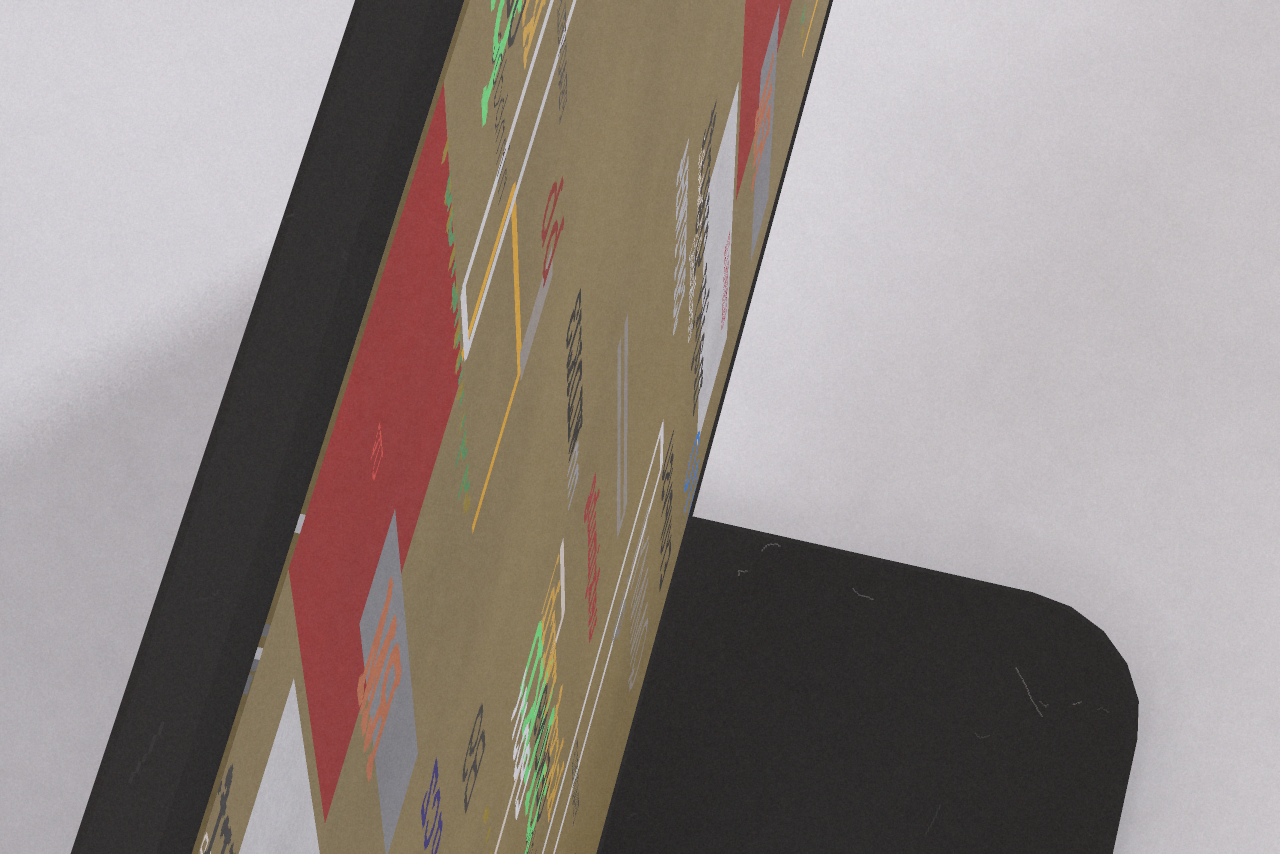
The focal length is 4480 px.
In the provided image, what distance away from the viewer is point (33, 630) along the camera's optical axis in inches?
34.12

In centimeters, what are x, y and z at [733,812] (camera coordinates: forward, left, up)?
(83.9, -1.7, -7.2)

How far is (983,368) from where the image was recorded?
2.937 feet

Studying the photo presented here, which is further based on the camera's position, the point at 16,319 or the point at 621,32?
the point at 16,319

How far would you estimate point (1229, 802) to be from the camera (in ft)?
2.79

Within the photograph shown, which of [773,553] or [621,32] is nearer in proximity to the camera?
[621,32]

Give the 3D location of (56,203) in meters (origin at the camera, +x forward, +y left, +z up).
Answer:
(0.912, 0.119, 0.045)

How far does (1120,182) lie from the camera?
3.005ft

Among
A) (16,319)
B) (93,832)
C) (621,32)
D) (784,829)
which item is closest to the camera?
(93,832)

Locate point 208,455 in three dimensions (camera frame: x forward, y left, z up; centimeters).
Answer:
(38.4, 3.7, -0.2)

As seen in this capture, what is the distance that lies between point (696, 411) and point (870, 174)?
21.8 centimetres

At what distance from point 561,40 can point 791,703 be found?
0.38 metres

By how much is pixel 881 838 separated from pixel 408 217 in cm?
44.3

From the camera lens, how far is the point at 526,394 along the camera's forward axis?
1.678ft

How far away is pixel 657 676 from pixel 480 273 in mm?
399

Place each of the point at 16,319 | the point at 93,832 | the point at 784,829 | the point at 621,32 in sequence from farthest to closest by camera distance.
the point at 16,319 > the point at 784,829 > the point at 621,32 > the point at 93,832

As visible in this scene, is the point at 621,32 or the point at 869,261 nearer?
the point at 621,32

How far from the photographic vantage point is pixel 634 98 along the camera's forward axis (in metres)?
0.55

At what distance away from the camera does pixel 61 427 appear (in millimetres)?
888

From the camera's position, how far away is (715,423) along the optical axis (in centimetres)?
74.9

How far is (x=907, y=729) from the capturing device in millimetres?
847

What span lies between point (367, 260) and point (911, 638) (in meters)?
0.47
